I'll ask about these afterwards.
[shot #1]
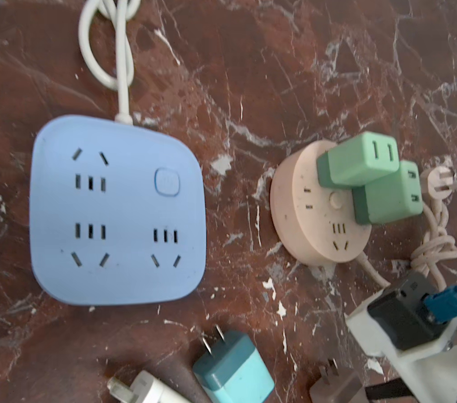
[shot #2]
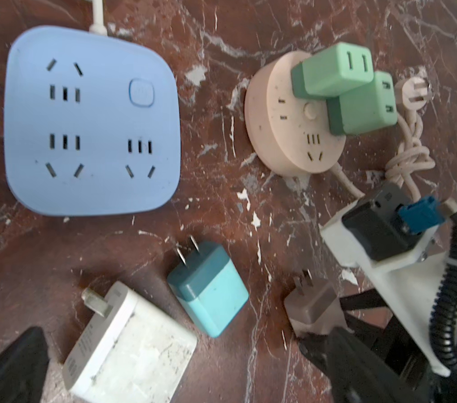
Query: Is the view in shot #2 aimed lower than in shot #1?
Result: Yes
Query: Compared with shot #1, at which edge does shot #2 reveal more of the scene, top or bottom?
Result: Bottom
